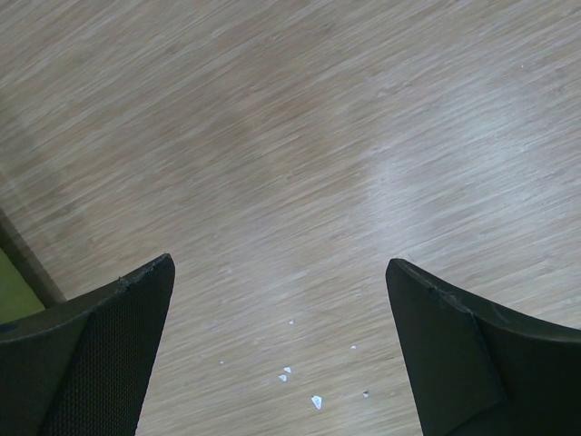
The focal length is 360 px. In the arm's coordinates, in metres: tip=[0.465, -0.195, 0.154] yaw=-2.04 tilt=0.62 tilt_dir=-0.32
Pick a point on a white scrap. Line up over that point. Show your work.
White scrap: at (315, 399)
Going straight down, the gripper lands at: (303, 198)
Offset right in the picture ≈ 0.013 m
Offset up in the picture ≈ -0.198 m
Picture right, in the arm's axes = (cos(yaw), sin(yaw)) = (cos(-2.04), sin(-2.04)) = (-0.452, -0.892)
Picture up, in the arm's axes = (-sin(yaw), cos(yaw)) = (0.892, -0.452)
Move = offset right × picture right + offset up × picture up = 0.013 × (-0.452, -0.892) + (-0.198) × (0.892, -0.452) = (-0.182, 0.078) m
Goal = tip + move = (0.465, -0.195) + (-0.182, 0.078) = (0.283, -0.117) m
Distance to move = √((-0.182)² + 0.078²) = 0.198 m
Lined up before the move (within 0.02 m)? 0.198 ≥ 0.02, so no
